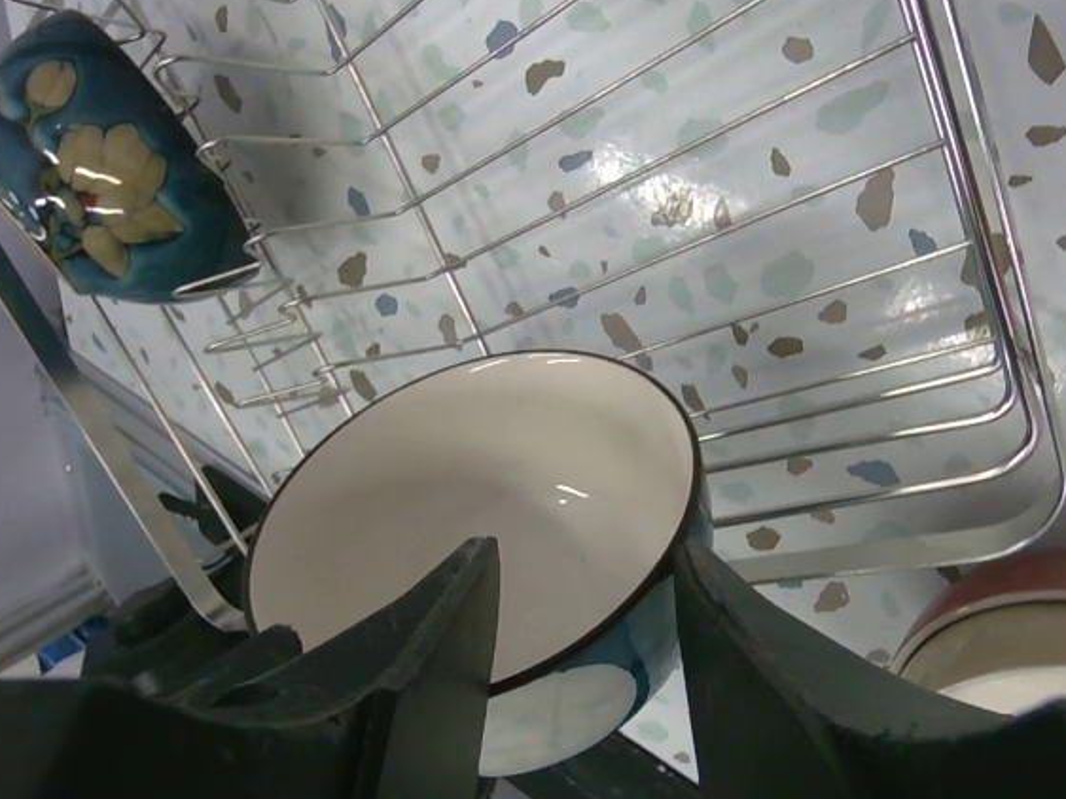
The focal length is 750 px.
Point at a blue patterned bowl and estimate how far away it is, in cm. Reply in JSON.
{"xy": [78, 146], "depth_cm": 27.1}
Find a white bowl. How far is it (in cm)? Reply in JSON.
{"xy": [563, 455], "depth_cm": 21.8}
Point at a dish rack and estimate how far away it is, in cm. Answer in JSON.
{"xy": [735, 194], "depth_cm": 27.1}
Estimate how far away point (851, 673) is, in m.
0.076
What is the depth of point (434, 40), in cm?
30.2
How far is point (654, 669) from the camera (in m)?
0.155
